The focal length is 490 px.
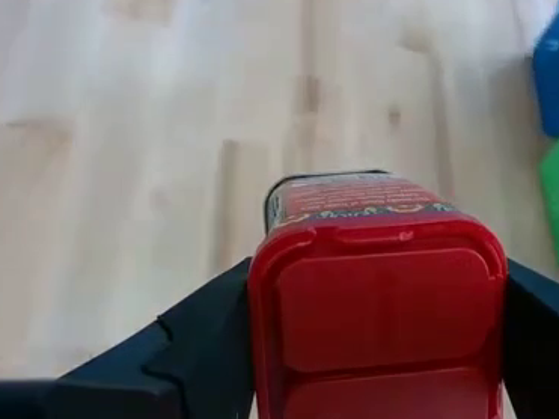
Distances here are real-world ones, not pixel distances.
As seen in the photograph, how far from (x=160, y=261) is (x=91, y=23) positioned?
0.168m

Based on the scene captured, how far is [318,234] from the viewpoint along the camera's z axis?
0.268 feet

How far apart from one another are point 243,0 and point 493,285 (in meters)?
0.344

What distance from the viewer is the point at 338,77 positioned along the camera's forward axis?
0.372m

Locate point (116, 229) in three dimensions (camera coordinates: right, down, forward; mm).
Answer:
(-92, 12, 295)

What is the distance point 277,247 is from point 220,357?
0.020 metres

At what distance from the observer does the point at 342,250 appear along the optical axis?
0.082m

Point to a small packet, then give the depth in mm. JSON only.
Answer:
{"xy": [375, 306], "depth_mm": 83}

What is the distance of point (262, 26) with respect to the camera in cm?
37.1

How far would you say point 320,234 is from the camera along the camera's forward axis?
82mm

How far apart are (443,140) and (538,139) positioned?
0.326 feet

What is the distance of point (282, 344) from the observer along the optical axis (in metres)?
0.085

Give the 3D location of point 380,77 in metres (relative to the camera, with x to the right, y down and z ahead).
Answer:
(0.081, -0.105, 0.382)

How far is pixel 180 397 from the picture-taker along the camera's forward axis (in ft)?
0.206

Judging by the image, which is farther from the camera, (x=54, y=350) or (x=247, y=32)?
(x=247, y=32)

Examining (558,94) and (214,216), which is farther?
(558,94)

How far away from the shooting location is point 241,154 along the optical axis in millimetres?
331

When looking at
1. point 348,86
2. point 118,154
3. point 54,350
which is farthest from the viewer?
point 348,86
